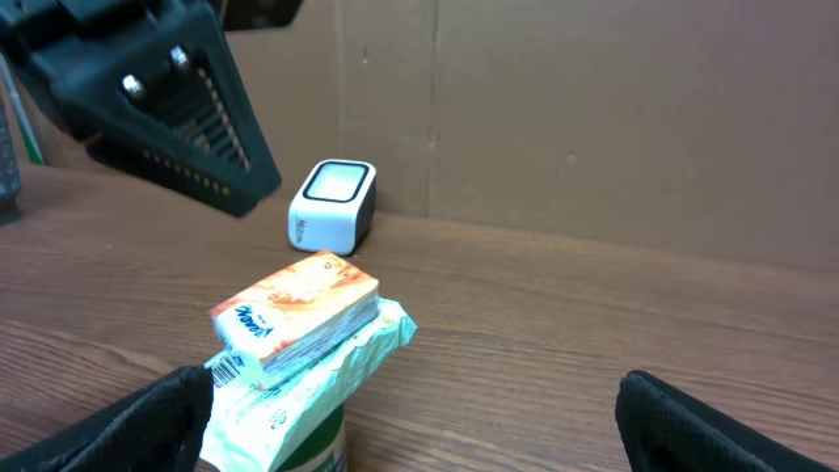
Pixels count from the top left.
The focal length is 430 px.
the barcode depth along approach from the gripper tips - 8.0 centimeters
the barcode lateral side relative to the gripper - left
